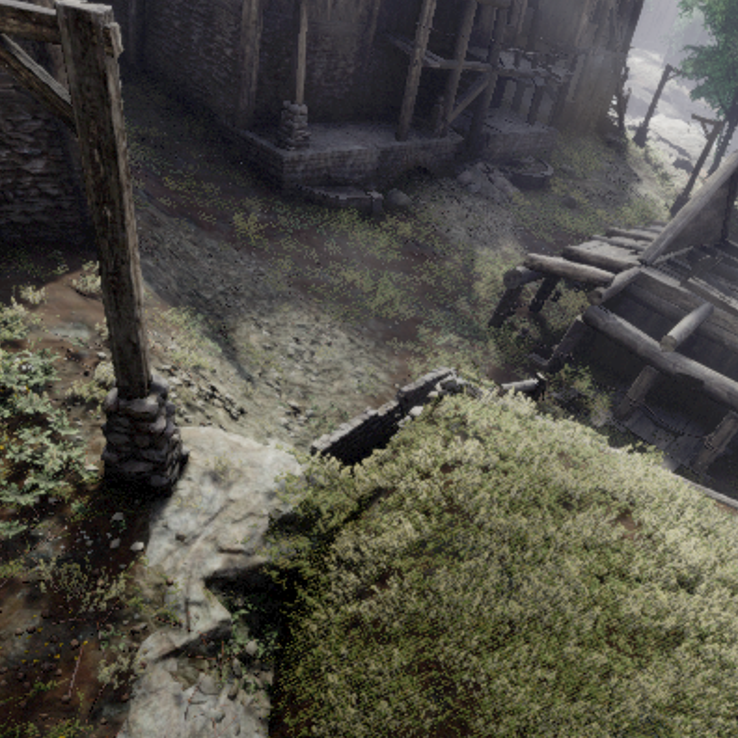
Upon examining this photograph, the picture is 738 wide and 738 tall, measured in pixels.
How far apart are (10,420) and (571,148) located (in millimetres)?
30859

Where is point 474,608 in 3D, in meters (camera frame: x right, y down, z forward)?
(1.11, 2.50, 5.90)

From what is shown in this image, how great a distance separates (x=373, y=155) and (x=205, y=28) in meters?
5.88

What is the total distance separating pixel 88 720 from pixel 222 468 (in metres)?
3.25

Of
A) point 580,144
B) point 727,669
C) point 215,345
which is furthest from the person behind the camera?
point 580,144

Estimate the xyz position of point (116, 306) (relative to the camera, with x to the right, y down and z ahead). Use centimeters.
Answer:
(-238, -56, 625)

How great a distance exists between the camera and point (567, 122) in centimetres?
3351

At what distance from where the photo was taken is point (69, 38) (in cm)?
496

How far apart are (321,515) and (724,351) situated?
12.6 meters

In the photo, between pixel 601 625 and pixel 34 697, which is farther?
pixel 601 625

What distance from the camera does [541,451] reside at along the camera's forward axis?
8137mm

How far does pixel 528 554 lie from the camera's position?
6.55 metres

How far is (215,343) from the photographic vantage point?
12930 mm

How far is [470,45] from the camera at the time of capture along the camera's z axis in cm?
2599

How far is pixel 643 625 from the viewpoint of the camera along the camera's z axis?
6110 mm

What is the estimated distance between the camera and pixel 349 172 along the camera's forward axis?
20.6 m

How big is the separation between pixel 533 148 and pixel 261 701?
27.0 m

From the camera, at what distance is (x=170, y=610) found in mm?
6306

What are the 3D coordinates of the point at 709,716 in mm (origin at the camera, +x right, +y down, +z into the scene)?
(3484, 3560, 5381)

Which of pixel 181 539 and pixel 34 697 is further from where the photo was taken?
pixel 181 539

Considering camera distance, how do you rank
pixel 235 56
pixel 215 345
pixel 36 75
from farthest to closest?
pixel 235 56, pixel 215 345, pixel 36 75

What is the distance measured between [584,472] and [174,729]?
18.8ft

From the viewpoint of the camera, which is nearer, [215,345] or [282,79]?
[215,345]
